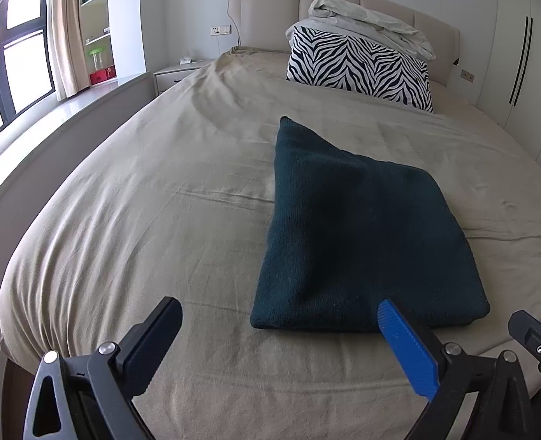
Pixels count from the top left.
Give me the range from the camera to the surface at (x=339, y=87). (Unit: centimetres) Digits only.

75.2

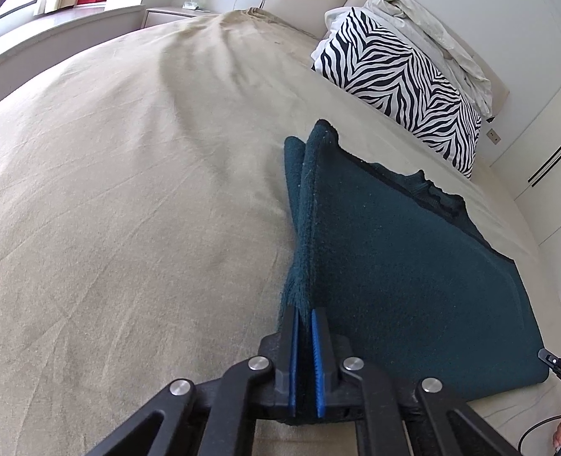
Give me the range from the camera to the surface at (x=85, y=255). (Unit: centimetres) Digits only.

10.2

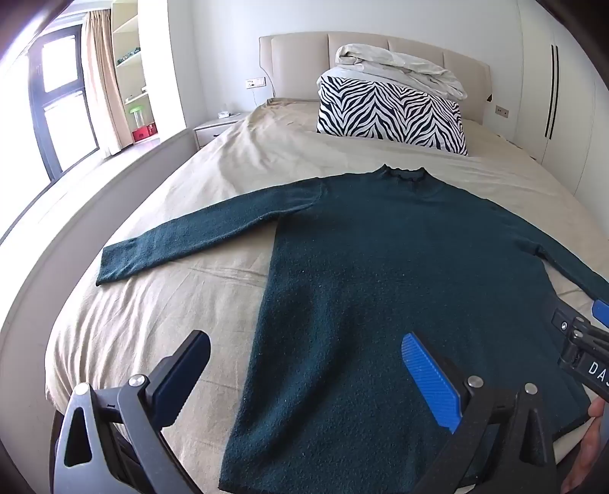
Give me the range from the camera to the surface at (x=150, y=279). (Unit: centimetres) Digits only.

27.0

